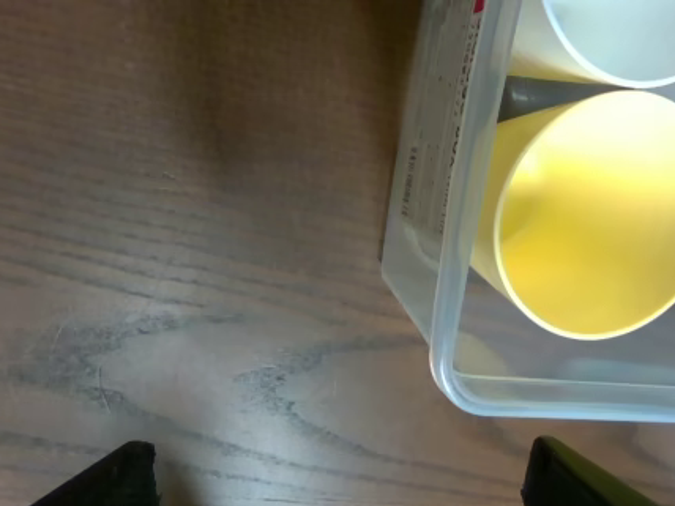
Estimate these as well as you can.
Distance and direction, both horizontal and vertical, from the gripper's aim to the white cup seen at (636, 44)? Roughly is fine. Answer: Right 3 inches, up 3 inches
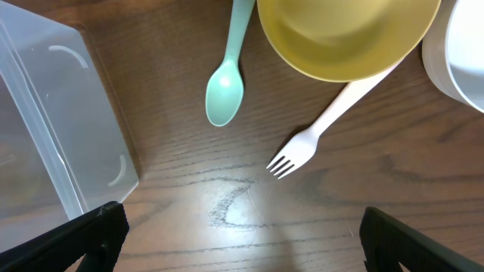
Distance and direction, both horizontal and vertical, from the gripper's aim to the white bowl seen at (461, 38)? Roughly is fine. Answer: Right 7 inches, up 2 inches
